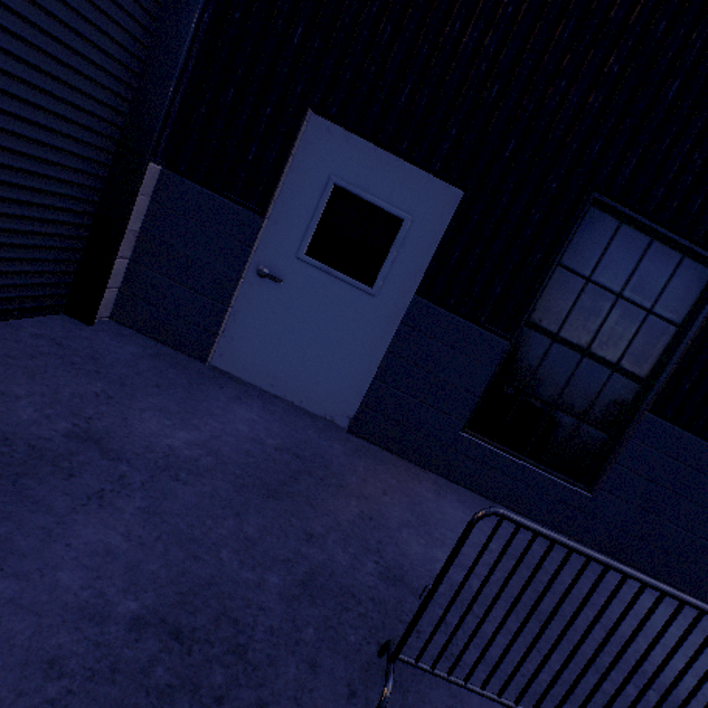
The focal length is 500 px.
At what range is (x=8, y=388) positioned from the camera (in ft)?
10.5

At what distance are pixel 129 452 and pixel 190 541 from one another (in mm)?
808

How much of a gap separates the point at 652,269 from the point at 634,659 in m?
3.29

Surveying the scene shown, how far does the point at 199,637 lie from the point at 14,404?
1883mm

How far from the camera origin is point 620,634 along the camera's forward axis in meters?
3.41

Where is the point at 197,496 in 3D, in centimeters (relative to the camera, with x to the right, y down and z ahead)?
(-89, 84, 294)

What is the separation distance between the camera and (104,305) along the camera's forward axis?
16.0ft

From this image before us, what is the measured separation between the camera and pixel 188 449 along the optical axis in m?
3.38

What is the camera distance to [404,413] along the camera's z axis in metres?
4.80

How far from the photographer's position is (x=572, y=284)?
14.9ft

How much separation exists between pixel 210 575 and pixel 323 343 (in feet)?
9.12

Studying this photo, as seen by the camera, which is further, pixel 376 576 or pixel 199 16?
pixel 199 16

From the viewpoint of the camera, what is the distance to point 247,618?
2.22 metres

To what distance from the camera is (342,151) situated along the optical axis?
180 inches

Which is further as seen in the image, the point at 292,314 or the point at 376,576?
the point at 292,314

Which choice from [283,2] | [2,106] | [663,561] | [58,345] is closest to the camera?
[2,106]

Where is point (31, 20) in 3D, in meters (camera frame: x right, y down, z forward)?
(-1.83, -1.90, 3.21)

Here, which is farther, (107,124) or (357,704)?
(107,124)

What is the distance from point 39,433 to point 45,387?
588 mm

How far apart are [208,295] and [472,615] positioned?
356cm

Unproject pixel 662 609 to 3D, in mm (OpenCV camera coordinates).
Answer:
(2820, 2336, 4127)

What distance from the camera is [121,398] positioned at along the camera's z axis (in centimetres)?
367

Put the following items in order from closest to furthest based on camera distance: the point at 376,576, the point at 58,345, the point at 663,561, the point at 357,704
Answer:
the point at 357,704 < the point at 376,576 < the point at 58,345 < the point at 663,561
